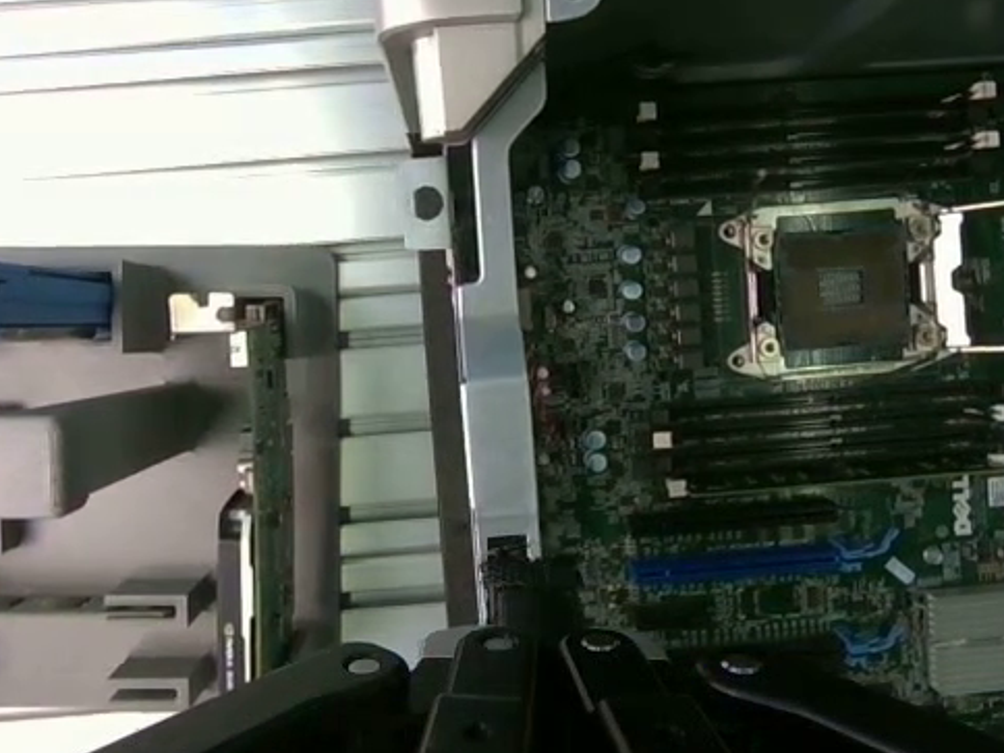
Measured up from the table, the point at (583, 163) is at 0.015 meters.
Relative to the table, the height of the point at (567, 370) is 0.016 meters.
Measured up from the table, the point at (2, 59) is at 0.000 meters.
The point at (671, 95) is 0.024 meters above the table.
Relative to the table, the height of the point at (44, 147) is 0.000 meters.
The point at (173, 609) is 0.023 meters above the table.
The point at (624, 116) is 0.018 meters above the table.
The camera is 0.365 meters above the table.
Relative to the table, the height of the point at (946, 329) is 0.018 meters.
